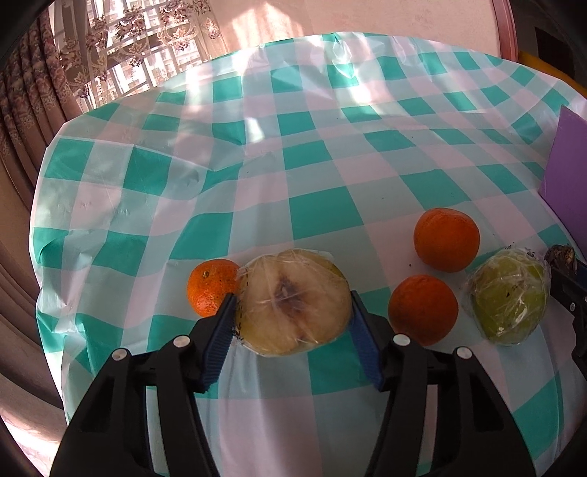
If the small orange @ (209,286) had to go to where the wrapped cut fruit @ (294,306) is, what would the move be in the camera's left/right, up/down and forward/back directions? right by 2.0 in / down by 0.2 in / back by 0.7 in
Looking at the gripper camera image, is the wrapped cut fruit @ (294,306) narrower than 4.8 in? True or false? true
